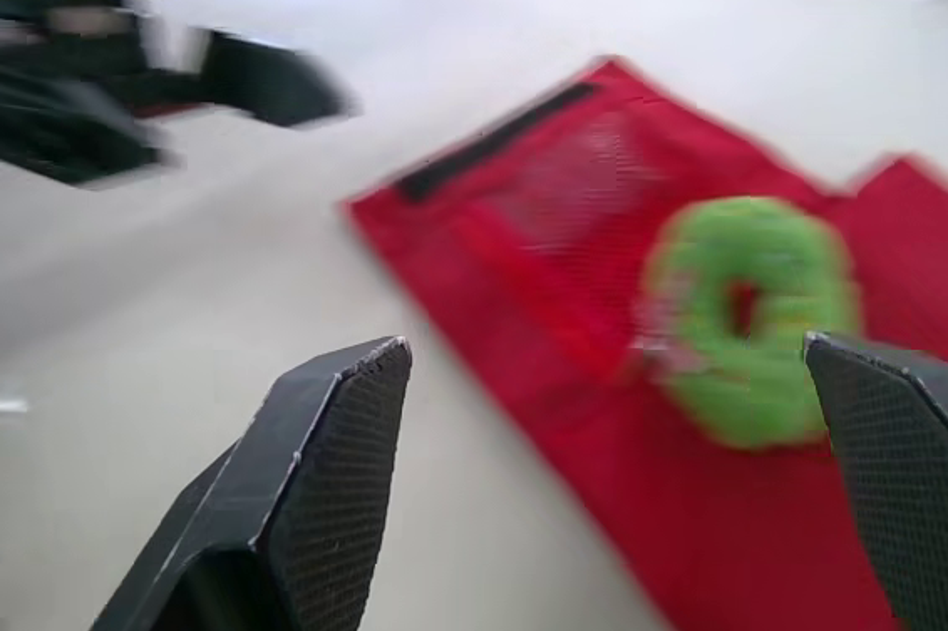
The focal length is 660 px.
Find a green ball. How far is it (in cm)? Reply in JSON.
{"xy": [746, 389], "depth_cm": 18.1}
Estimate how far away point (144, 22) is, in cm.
23.2
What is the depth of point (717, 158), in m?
0.313
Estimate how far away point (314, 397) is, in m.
0.071
